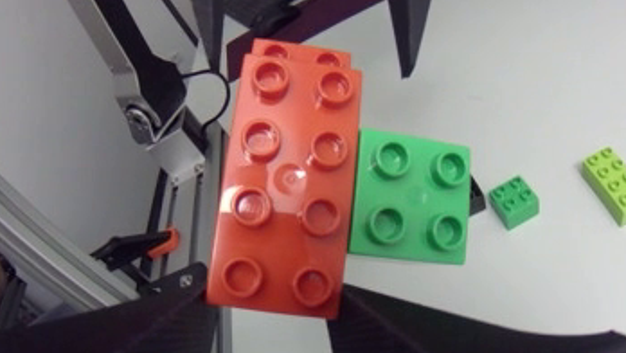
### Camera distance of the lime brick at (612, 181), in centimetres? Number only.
25.4

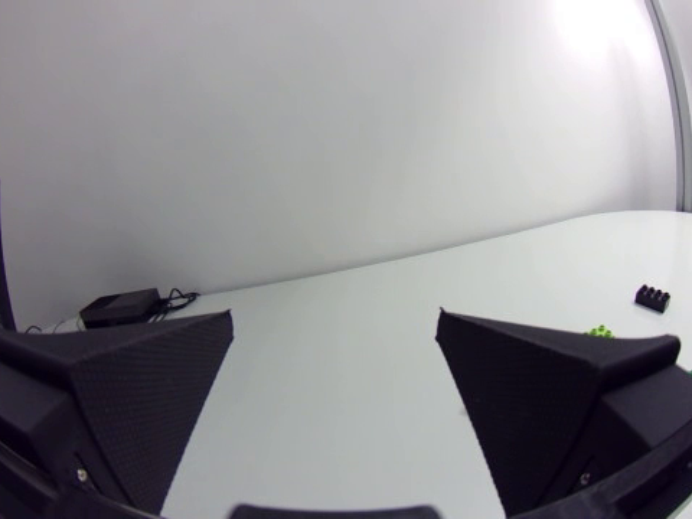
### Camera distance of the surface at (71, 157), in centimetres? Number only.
66.5

